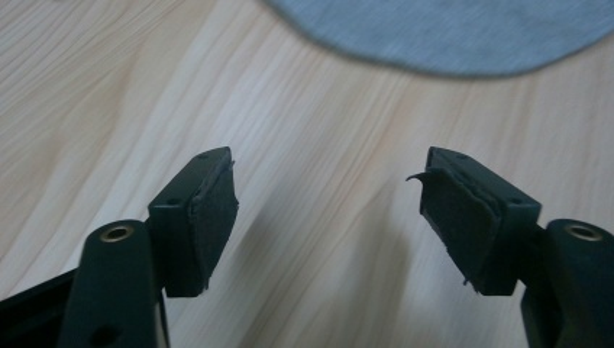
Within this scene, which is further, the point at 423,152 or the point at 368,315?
the point at 423,152

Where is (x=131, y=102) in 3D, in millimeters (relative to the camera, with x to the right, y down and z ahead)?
(-78, -32, 138)

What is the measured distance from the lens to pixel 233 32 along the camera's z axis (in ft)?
0.52

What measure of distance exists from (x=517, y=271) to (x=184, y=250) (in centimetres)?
7.4

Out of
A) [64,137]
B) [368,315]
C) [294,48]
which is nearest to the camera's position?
[368,315]

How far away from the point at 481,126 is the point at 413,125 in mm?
32

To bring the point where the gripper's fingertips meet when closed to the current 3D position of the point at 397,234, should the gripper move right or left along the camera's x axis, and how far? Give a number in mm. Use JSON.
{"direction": "right", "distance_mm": 24}

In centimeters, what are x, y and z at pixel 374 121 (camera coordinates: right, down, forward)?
(3.0, -2.4, 13.9)

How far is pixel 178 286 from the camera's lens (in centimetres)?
7.0

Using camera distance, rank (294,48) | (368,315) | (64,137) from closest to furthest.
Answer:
(368,315) < (64,137) < (294,48)

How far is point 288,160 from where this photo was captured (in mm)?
129

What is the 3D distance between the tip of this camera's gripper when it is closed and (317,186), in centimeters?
1.5

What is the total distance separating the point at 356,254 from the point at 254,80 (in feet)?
0.29

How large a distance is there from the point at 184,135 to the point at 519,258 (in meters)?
0.12

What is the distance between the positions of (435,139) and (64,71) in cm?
17.2

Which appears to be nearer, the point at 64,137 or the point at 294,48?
the point at 64,137

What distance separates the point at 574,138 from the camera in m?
0.14

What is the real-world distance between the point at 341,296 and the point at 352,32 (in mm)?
127

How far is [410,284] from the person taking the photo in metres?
0.11

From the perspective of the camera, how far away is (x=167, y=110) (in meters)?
0.14

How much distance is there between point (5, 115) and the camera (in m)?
0.13

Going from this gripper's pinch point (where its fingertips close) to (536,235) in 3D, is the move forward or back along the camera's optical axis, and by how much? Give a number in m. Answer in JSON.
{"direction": "back", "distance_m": 0.044}

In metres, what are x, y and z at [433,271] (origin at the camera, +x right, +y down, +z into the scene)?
(0.046, 0.035, 0.113)

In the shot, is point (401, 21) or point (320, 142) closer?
point (320, 142)

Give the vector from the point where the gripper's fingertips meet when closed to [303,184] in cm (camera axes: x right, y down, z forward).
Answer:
(-1.1, 0.2, 1.4)

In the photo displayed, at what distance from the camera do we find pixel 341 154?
0.430 feet

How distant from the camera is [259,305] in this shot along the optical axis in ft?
0.35
